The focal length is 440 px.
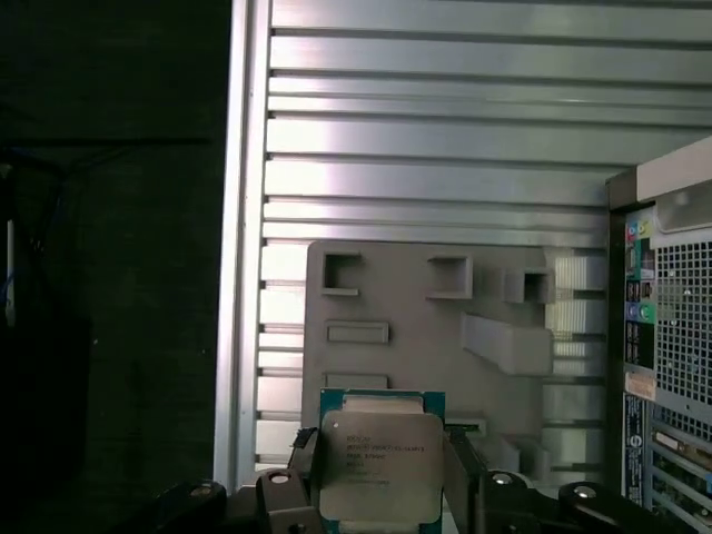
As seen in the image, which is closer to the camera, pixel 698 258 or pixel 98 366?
pixel 698 258

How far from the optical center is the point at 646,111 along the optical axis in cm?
40.9

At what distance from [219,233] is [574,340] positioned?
40.22 inches

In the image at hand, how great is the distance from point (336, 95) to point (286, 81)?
48mm

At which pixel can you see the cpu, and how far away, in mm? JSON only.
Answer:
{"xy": [375, 451], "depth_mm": 153}

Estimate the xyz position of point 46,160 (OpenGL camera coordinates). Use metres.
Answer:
(-0.834, 0.304, -1.178)

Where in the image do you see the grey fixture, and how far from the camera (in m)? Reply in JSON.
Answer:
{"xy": [388, 335], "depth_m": 0.397}

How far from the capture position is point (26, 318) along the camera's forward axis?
3.965 feet

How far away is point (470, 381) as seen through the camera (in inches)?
15.61

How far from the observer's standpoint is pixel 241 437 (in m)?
0.401

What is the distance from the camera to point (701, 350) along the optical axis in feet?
0.988

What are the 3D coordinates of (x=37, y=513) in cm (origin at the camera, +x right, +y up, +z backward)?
(-88.8, -67.3, -122.1)

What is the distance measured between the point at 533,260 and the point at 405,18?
256mm

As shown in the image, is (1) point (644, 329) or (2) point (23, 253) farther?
(2) point (23, 253)

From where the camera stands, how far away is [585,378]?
40.4 centimetres

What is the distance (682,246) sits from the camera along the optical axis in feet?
1.055

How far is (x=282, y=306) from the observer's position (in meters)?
0.406

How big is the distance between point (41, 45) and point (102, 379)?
980 mm
